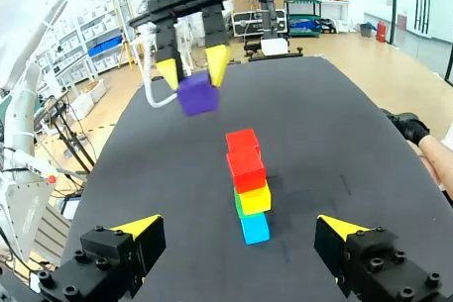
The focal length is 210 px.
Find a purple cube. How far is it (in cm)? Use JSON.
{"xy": [198, 95], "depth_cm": 17.9}
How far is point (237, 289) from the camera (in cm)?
20.4
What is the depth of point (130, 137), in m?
0.45
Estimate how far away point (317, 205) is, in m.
0.28
